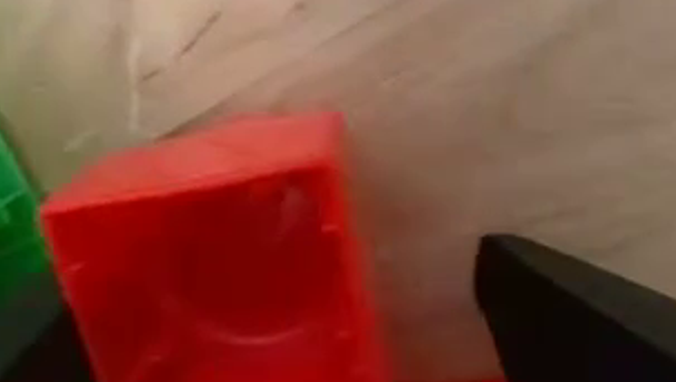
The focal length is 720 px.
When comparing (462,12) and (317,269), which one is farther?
(462,12)

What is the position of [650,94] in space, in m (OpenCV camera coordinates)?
(0.044, -0.014, 0.109)

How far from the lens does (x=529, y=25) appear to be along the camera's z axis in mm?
106

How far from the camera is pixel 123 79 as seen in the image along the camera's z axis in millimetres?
111

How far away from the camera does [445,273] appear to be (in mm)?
121

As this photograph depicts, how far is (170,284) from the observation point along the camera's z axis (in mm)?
81

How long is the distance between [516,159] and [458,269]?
0.02 m

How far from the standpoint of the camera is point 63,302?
7.8 cm

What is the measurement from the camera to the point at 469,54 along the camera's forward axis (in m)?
0.11

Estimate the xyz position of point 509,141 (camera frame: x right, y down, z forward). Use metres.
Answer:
(0.025, -0.008, 0.113)

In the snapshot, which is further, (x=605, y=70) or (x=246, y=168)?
(x=605, y=70)

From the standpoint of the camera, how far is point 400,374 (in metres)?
0.13

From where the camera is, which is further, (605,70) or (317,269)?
(605,70)

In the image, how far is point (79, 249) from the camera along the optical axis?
0.247ft

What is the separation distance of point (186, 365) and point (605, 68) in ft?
0.23

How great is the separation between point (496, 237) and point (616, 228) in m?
0.02

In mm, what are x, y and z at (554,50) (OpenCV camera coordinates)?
(31, -20, 107)

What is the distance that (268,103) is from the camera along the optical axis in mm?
112

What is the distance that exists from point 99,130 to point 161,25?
0.02 meters

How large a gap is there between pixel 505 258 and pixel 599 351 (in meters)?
0.02

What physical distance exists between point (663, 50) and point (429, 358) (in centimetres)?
6.0
